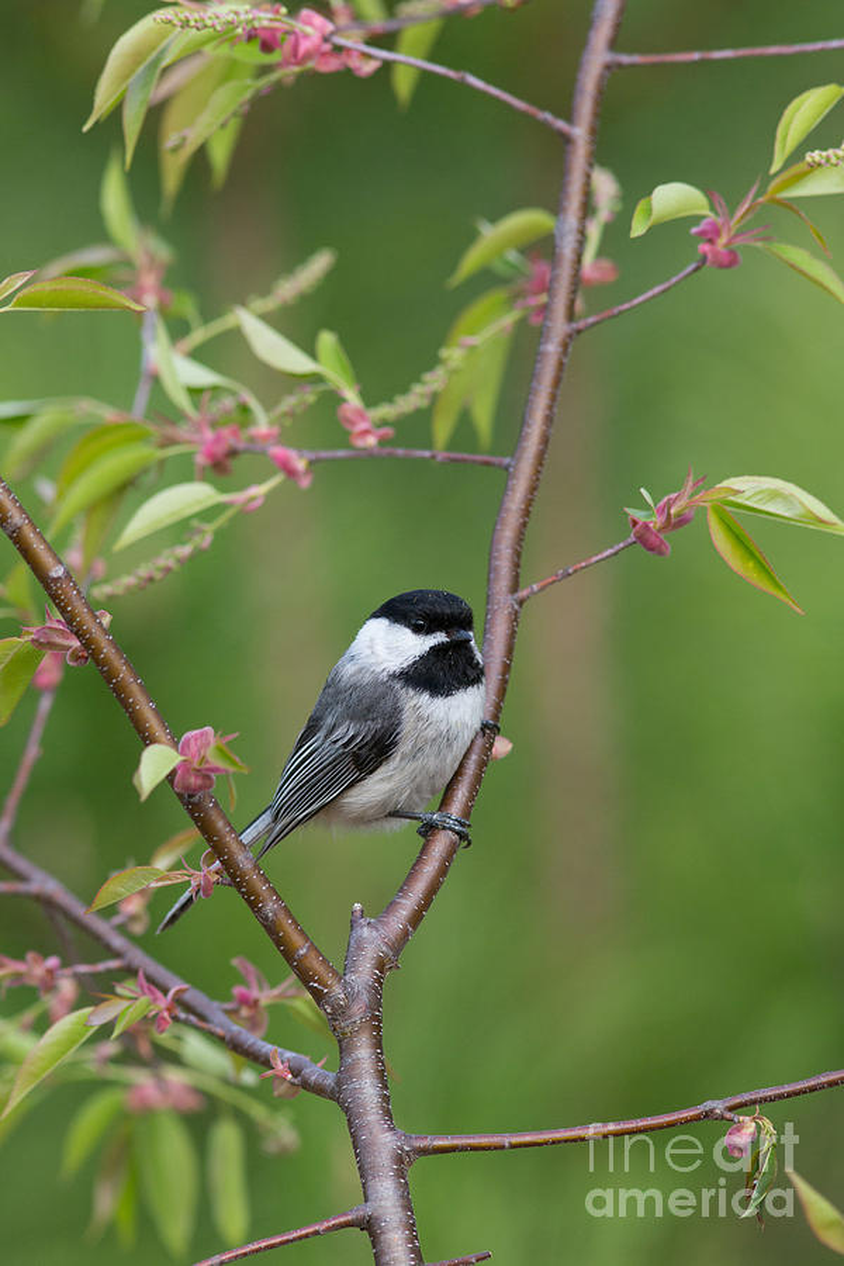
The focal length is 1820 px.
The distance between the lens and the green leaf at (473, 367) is 489 mm.
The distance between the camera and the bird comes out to 562 mm.
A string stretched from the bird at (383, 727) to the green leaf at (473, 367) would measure 127 mm.
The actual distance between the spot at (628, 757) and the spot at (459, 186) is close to 229 mm.
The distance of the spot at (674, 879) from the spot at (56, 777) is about 222 mm.
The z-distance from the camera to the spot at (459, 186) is 695 mm.
